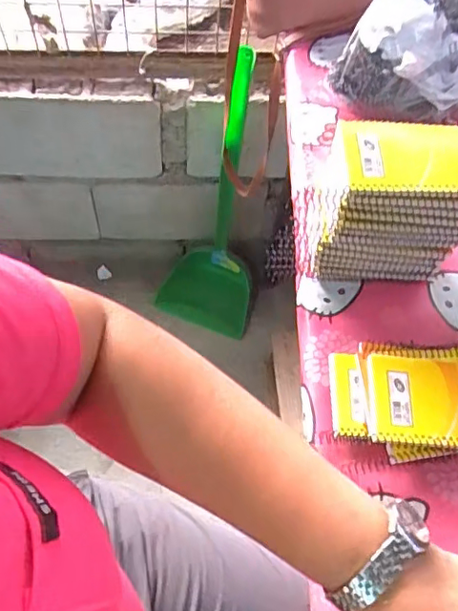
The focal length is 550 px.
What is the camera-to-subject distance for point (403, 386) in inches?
20.38

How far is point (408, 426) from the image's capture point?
1.639ft

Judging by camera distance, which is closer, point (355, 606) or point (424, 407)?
point (355, 606)

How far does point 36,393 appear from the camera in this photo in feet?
0.868

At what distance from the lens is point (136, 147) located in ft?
3.639

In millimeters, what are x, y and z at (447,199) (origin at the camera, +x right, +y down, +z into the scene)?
(193, -94, 499)

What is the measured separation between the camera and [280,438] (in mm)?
310

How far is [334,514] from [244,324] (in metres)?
1.059

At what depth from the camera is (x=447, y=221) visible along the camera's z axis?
0.523 meters

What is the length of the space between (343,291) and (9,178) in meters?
0.853

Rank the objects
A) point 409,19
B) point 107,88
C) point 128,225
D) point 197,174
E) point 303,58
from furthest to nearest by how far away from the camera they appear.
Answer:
point 128,225 → point 197,174 → point 107,88 → point 303,58 → point 409,19

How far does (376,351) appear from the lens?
0.538m

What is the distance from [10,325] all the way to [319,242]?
0.373m

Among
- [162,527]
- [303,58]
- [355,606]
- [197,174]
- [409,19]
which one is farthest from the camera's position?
[197,174]

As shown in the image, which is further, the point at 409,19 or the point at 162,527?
the point at 409,19

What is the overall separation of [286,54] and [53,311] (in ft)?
2.271

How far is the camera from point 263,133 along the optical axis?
1.075 metres

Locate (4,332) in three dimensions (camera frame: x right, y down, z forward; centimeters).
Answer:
(-10.3, 1.2, 24.8)

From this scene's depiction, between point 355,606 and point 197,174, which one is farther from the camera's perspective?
point 197,174

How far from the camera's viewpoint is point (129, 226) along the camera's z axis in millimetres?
1312

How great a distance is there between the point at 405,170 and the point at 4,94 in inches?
30.09

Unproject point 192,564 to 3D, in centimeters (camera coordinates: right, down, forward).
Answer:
(-3.2, 22.2, 46.7)

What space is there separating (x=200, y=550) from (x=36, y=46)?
2.938 ft
